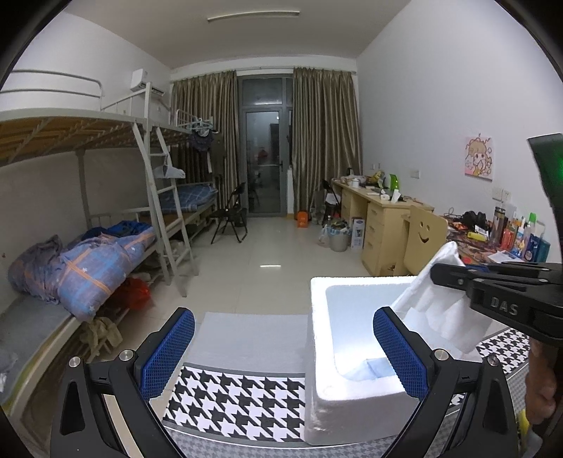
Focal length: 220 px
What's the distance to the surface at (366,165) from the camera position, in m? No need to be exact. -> 3.19
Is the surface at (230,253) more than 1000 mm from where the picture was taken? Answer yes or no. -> yes
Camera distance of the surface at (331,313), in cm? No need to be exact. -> 28
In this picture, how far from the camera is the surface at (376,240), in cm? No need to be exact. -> 185
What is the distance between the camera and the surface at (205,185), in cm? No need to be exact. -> 328
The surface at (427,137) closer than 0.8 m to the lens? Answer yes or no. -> no
